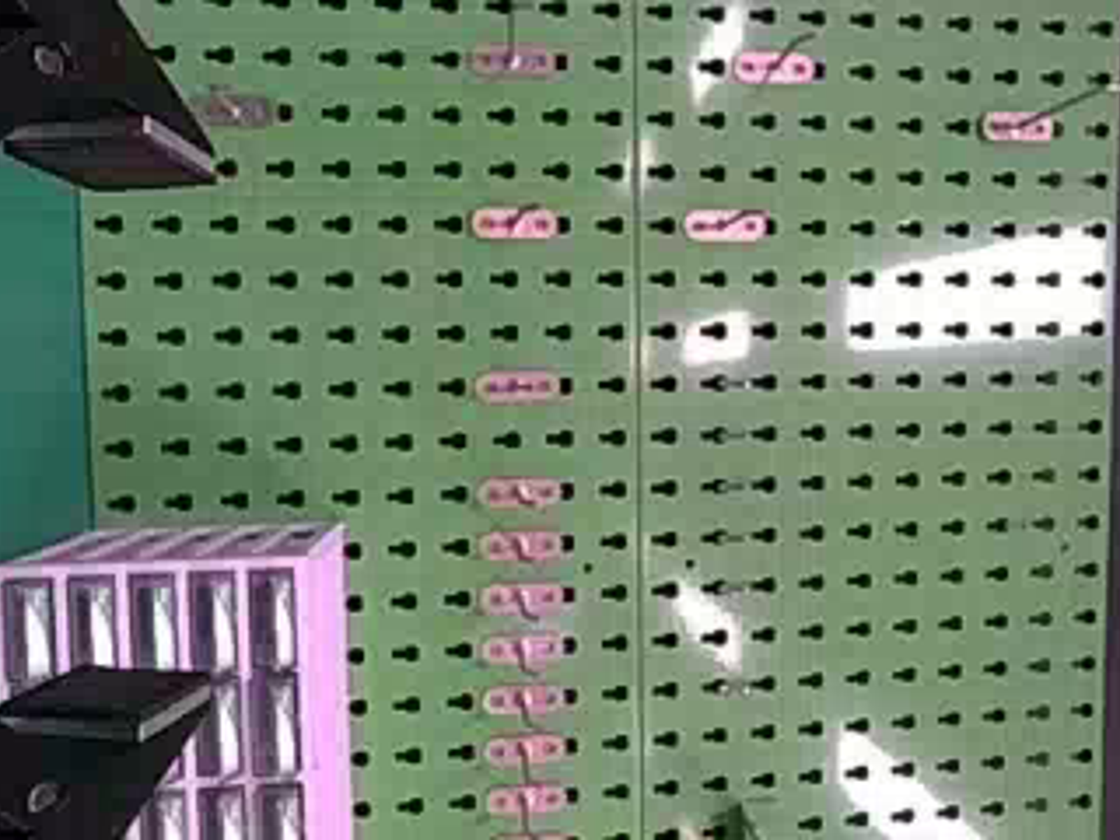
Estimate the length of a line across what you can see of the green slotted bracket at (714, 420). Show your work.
Real size: about 95.7 cm
Edge pixels: (92, 420), (1107, 420)
Size in the image = 1107 - 92 = 1015 px
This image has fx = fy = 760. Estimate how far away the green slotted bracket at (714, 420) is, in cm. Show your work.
Distance = focal length * real size / size in the image = 760 * 95.7 / 1015 = 71.7 cm
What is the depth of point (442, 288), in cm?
67.5
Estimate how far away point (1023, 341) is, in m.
0.736
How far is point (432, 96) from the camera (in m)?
0.666
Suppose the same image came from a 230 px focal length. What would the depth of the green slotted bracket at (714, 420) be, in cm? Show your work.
Distance = focal length * real size / size in the image = 230 * 95.7 / 1015 = 21.7 cm
